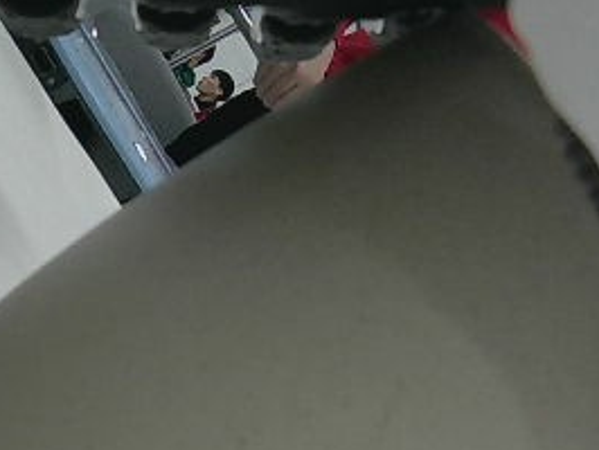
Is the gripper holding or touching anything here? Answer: I can't tell, because a large, plain grey-brown surface very close to the camera blocks most of the view.
Which is closest to the camera between the point at (3, 223) and the point at pixel (302, 379)? Answer: The point at pixel (302, 379), it seems.
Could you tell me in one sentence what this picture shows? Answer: A large, smooth grey-brown surface fills most of the tilted, dim view, with a dark-haired person, some red material and a bluish metallic strip visible beyond it near the top.
How far off is the point at (174, 199) from whoever took this picture, in cm? A rough figure will do. Answer: 13 cm from the camera.
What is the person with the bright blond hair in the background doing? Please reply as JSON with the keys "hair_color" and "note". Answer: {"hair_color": "dark", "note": "The person in the background has dark hair, not blond, and it isn't clear what they are doing."}
what is distance of the point at (68, 291) to the camera
Use cm. A rough figure will do. Answer: Somewhere near 14 cm.
Give me the range from the camera to the point at (203, 286). Use cm. A rough figure will do. Answer: About 12 cm from the camera.
